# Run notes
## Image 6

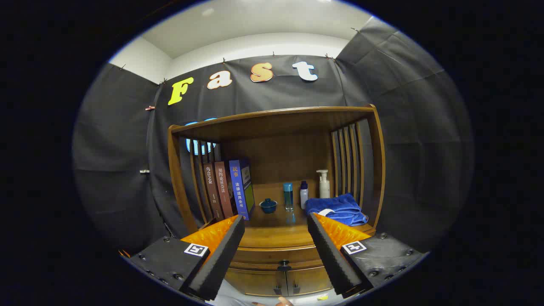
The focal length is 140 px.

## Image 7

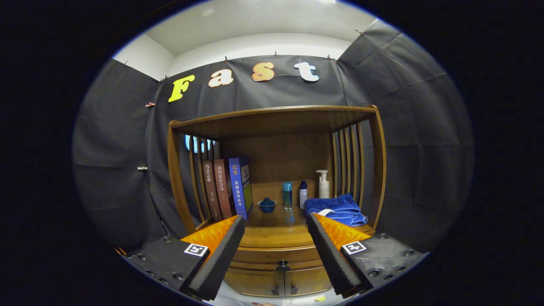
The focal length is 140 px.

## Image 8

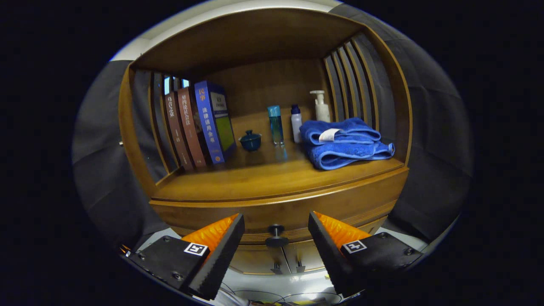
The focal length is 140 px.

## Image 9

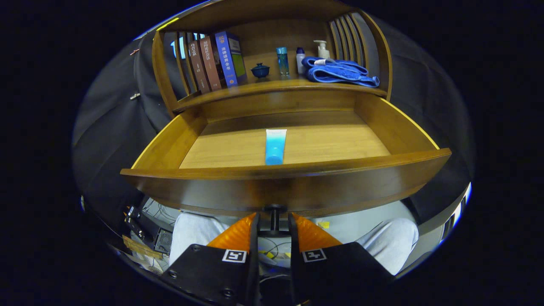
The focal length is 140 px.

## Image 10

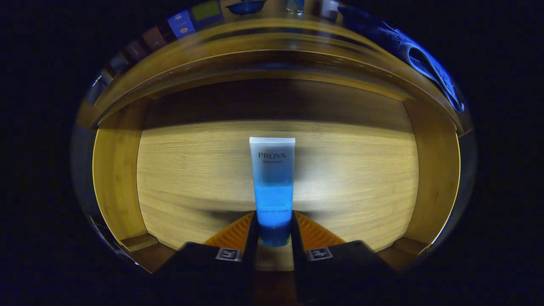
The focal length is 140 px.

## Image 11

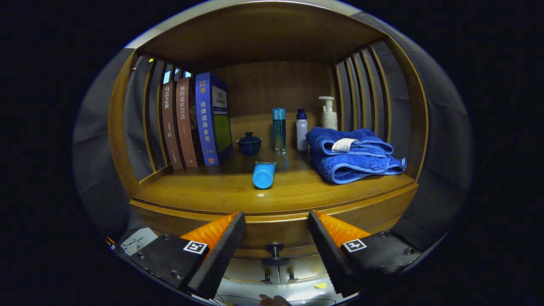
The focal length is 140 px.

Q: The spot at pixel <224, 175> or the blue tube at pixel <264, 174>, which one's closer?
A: blue tube at pixel <264, 174>
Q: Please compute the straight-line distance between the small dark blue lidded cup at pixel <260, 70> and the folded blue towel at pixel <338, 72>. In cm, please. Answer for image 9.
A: 27.6
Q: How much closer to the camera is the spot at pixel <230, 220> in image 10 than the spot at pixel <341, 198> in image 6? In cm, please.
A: 32.0
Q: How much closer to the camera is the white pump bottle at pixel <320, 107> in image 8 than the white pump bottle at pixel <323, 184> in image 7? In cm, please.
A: 14.9
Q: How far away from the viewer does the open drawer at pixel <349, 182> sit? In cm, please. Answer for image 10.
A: 14.5
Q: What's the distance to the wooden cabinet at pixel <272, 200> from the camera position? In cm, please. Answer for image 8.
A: 18.3
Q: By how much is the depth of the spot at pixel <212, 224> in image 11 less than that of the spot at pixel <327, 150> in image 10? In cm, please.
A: 4.2
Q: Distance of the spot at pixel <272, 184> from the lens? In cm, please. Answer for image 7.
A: 66.4
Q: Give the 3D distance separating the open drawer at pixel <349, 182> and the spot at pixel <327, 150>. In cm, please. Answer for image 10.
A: 5.1
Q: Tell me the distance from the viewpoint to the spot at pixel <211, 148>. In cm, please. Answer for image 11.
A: 31.5
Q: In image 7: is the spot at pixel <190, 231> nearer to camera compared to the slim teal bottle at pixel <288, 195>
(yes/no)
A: yes
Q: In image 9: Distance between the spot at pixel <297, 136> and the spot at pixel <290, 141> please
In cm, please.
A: 2.4
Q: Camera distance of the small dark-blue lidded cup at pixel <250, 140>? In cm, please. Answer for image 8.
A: 41.2
